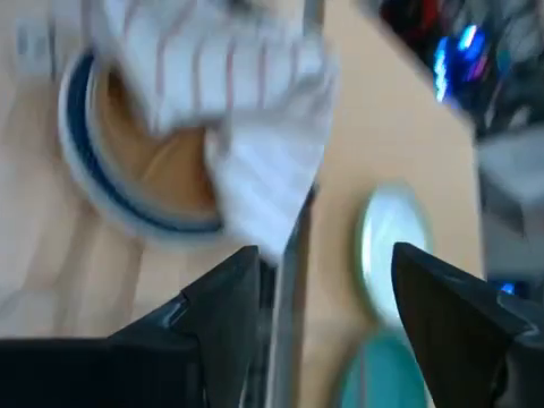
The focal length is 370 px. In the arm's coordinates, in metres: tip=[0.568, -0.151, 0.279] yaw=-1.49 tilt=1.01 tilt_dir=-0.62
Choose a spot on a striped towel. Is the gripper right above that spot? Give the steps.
Striped towel: at (221, 67)
Going straight down, the gripper lands at: (51, 307)
Error right in the picture ≈ 0.071 m
Error up in the picture ≈ 0.217 m
Picture right, in the arm's axes = (cos(yaw), sin(yaw)) = (cos(-1.49), sin(-1.49)) = (0.081, -0.997)
Picture up, in the arm's axes = (-sin(yaw), cos(yaw)) = (0.997, 0.081)
Move = error right × picture right + error up × picture up = 0.071 × (0.081, -0.997) + 0.217 × (0.997, 0.081) = (0.222, -0.053) m
Goal = tip + move = (0.568, -0.151) + (0.222, -0.053) = (0.790, -0.204) m
Length of the move = √(0.222² + (-0.053)²) = 0.228 m
Lined up (within 0.02 m)? 0.228 ≥ 0.02, so no
